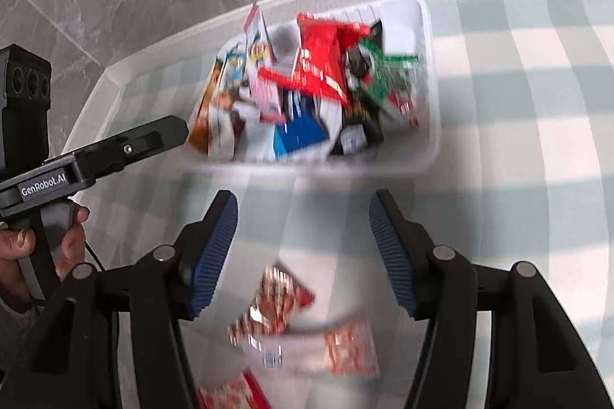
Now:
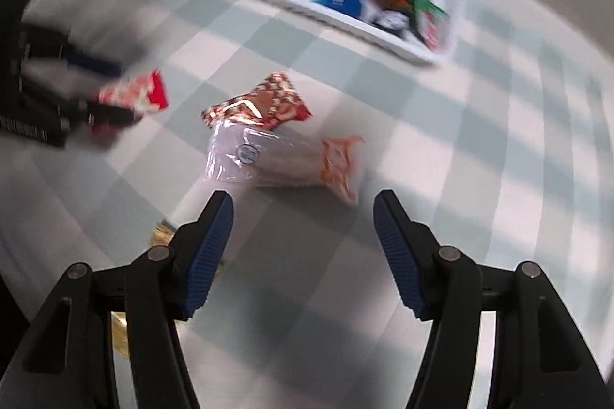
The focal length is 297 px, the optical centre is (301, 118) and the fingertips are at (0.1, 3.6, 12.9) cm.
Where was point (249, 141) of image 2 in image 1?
[270, 349]
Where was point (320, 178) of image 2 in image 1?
[332, 372]
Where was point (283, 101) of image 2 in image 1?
[284, 296]
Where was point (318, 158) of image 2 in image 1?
[325, 353]
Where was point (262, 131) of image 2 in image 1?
[276, 338]
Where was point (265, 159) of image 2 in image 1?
[288, 363]
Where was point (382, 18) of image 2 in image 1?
[343, 141]
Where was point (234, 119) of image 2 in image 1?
[251, 335]
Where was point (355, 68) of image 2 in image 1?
[342, 214]
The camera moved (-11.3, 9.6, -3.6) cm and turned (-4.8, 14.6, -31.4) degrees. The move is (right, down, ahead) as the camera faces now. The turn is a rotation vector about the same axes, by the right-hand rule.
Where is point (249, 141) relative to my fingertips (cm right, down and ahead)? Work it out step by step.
In image 1: (270, 349)
Lens distortion: too large to triangulate
Depth: about 19.7 cm
Right of the camera = (x - centre x) * depth / focal length = (249 - 301) * 19.7 / 297 = -3.4 cm
Down from the camera = (y - centre y) * depth / focal length = (141 - 118) * 19.7 / 297 = 1.5 cm
Offset = (right, down, depth) - fingertips = (-3.4, 1.5, 19.7) - (0.1, 3.6, 12.9) = (-3.5, -2.1, 6.8) cm
Between the fingers? no
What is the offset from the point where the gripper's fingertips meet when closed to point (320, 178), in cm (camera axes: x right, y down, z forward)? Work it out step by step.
In image 1: (332, 372)
Lens distortion: too large to triangulate
Depth: about 18.3 cm
Right of the camera = (x - centre x) * depth / focal length = (320 - 301) * 18.3 / 297 = 1.2 cm
Down from the camera = (y - centre y) * depth / focal length = (178 - 118) * 18.3 / 297 = 3.7 cm
Offset = (right, down, depth) - fingertips = (1.2, 3.7, 18.3) - (0.1, 3.6, 12.9) = (1.1, 0.1, 5.4) cm
Between the fingers? no
